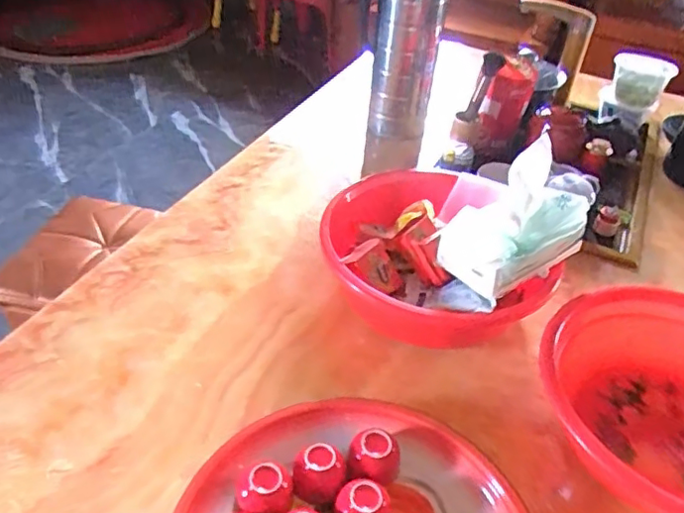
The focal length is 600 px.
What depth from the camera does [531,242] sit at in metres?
0.68

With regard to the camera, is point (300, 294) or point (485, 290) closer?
point (485, 290)

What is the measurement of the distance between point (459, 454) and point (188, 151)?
1700mm

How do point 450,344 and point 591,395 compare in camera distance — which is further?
point 450,344

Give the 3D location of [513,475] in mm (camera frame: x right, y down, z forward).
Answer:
(183, 234, 639)

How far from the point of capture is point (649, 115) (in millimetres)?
1266

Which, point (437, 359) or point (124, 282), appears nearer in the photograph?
point (437, 359)

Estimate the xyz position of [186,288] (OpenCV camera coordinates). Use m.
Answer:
(-0.214, 0.044, 0.824)

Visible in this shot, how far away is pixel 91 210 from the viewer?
1308mm

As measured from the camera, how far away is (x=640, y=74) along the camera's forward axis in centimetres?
120.6

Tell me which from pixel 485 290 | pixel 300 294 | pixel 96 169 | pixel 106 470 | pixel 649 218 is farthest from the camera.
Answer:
pixel 96 169

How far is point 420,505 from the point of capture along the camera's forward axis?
59.7 centimetres

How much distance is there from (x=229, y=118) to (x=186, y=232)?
5.115 feet

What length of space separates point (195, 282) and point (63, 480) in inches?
12.11

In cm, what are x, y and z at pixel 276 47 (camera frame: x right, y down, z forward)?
(-29.4, -93.6, 266.9)

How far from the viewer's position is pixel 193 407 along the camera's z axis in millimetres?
674

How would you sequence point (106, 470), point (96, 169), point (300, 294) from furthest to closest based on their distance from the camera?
point (96, 169), point (300, 294), point (106, 470)

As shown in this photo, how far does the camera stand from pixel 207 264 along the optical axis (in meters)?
0.87

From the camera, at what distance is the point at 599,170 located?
112.1cm

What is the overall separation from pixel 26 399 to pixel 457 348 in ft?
1.67

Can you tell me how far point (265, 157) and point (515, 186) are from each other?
0.52 metres

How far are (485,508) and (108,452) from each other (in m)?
0.39

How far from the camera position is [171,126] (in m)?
2.22
